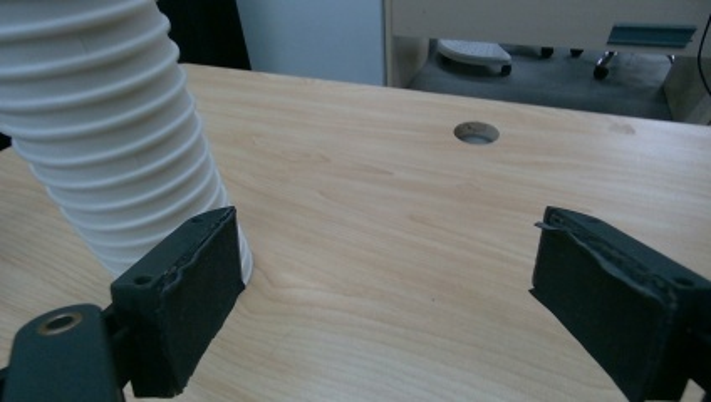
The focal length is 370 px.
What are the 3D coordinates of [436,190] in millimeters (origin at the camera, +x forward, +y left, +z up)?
(342, -77, 10)

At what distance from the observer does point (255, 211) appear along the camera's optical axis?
338mm

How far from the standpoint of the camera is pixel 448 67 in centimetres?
197.2

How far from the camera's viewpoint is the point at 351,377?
0.716ft

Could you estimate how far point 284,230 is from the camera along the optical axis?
316 mm

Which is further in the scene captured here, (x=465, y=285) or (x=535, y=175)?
(x=535, y=175)

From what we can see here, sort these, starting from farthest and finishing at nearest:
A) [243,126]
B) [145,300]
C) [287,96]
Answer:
[287,96] > [243,126] > [145,300]

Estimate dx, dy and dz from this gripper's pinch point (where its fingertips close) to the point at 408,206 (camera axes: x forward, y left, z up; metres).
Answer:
(0.215, -0.039, 0.001)

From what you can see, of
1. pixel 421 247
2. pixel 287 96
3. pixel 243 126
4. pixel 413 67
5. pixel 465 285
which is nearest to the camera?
pixel 465 285

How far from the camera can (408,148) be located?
15.68 inches

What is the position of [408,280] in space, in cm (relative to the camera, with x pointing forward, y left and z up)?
(26.8, -3.9, -5.9)

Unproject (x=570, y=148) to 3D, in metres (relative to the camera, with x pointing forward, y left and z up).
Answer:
(0.376, -0.224, 0.054)

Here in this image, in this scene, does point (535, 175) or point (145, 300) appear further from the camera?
point (535, 175)

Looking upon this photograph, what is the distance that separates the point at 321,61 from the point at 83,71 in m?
1.692

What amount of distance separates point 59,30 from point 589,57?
2358mm

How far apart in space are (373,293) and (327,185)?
0.441ft

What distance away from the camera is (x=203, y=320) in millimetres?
77

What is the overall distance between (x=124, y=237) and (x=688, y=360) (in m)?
0.225

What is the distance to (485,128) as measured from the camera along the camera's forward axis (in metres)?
0.418

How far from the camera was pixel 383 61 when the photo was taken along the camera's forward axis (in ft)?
5.238

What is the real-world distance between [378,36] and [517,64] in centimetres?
86.7

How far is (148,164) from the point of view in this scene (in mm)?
181

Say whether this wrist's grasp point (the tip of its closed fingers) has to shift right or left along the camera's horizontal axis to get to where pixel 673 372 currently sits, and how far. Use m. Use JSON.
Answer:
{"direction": "right", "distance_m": 0.047}

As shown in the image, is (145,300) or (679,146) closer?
(145,300)

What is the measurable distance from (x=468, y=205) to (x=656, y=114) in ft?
5.400

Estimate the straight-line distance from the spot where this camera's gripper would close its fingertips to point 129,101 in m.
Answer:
0.131

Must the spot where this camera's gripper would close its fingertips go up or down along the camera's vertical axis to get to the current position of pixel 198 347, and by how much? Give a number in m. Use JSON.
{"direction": "down", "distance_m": 0.024}
